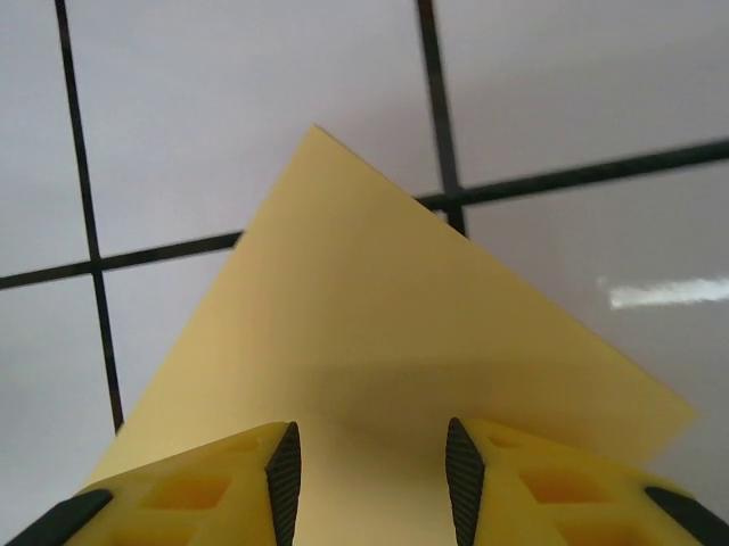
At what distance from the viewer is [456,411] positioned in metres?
0.095

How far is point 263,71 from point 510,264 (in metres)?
0.072

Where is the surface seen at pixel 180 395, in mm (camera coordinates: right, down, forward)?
(-48, 31, 118)

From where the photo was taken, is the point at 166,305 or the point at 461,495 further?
the point at 166,305

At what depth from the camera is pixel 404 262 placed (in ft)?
0.318

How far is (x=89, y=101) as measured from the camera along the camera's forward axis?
0.123 meters

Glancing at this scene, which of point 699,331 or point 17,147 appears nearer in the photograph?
point 699,331

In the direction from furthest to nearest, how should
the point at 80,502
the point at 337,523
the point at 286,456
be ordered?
the point at 337,523 > the point at 286,456 > the point at 80,502

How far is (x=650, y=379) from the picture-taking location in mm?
83

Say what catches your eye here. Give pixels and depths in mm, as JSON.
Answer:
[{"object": "sheet", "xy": [376, 308], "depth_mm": 100}]

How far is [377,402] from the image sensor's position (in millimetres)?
101

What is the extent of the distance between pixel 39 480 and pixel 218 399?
0.242 feet

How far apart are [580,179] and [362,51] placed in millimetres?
53

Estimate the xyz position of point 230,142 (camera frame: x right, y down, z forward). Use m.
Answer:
(-0.033, -0.033, 0.109)

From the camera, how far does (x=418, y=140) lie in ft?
0.311

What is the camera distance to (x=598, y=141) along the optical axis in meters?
0.084

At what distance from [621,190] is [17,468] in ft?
0.601

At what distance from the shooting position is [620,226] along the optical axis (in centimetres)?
8.4
